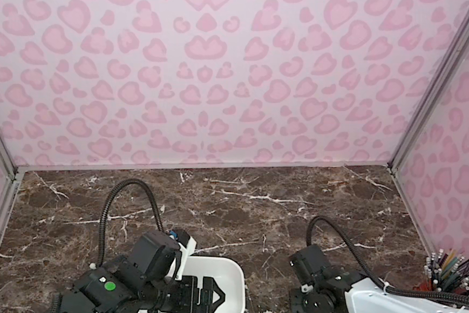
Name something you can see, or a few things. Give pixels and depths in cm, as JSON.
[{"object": "bundle of coloured pencils", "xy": [449, 262], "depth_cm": 85.5}]
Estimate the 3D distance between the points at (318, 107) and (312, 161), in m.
0.203
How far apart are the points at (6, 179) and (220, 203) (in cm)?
68.1
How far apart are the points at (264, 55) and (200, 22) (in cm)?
18.1
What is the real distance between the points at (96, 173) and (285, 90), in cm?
60.0
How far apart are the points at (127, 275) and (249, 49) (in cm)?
67.2
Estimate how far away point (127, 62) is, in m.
1.021
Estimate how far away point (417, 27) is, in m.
0.953
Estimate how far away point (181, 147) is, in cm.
123.7
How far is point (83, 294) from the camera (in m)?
0.544
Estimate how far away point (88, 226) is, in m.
1.107
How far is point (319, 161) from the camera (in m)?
1.270
